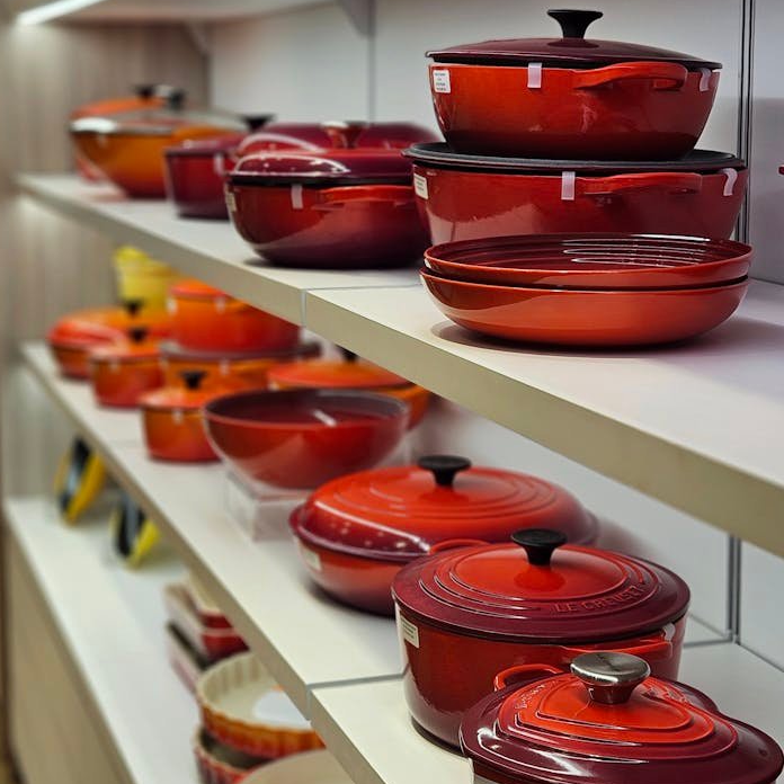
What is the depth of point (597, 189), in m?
1.071
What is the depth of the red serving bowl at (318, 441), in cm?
182.7
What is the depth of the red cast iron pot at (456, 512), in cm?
148.5
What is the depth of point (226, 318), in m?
2.490
